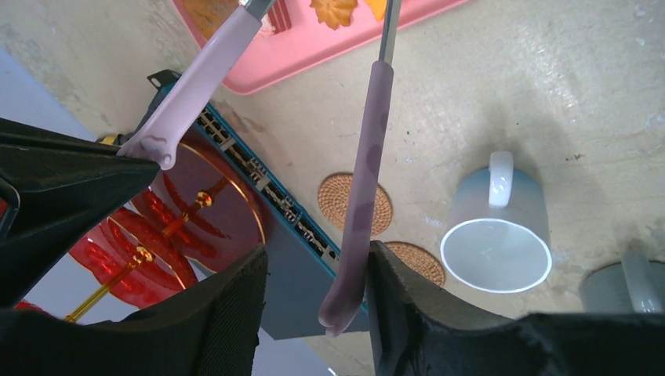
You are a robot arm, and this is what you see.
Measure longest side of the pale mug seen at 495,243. Approximately 11.5 centimeters
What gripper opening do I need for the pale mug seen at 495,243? Approximately 8.1 centimeters
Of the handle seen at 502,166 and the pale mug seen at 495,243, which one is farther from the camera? The pale mug
